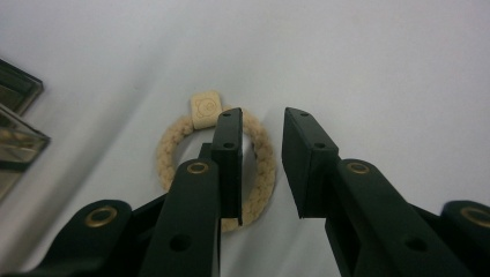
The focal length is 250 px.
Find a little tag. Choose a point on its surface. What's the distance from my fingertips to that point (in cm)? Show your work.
Where the fingertips would meet: at (267, 143), depth ≈ 11.2 cm
Little tag: at (206, 109), depth ≈ 11.9 cm
Ahead = object depth - fingertip depth = 11.9 - 11.2 = 0.7 cm
Right of the fingertips ≈ -2.8 cm
Down from the fingertips ≈ -1.6 cm
Distance = sqrt(ahead^2 + right^2 + down^2) = sqrt(0.7^2 + (-2.8)^2 + (-1.6)^2) = 3.3 cm
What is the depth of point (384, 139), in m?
0.119
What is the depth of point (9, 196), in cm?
11.7
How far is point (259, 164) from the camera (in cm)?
11.7
